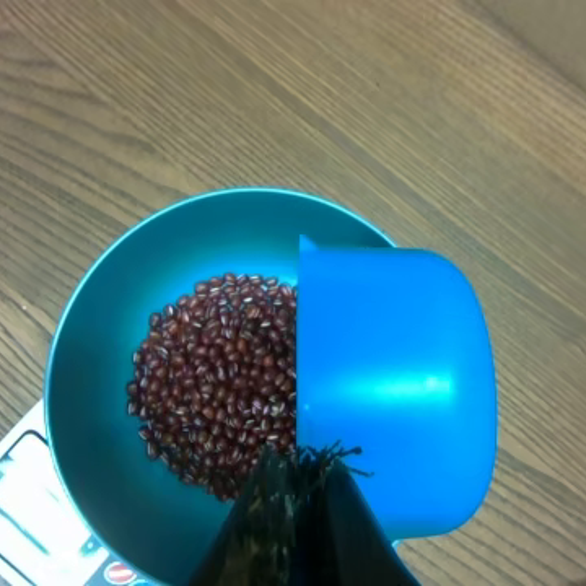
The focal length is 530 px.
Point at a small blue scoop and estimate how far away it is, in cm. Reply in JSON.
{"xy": [396, 381], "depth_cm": 11.7}
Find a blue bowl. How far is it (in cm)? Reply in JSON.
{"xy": [230, 230], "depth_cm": 25.0}
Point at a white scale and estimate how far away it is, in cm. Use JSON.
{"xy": [10, 513], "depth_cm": 26.1}
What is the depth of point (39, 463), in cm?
26.6
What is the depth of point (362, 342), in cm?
12.0
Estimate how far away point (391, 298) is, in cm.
12.6
